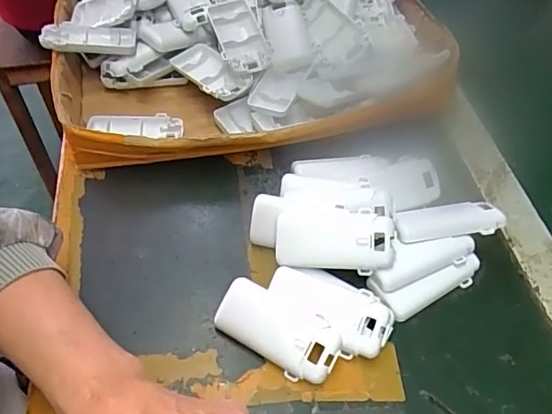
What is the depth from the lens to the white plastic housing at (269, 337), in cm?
37.6
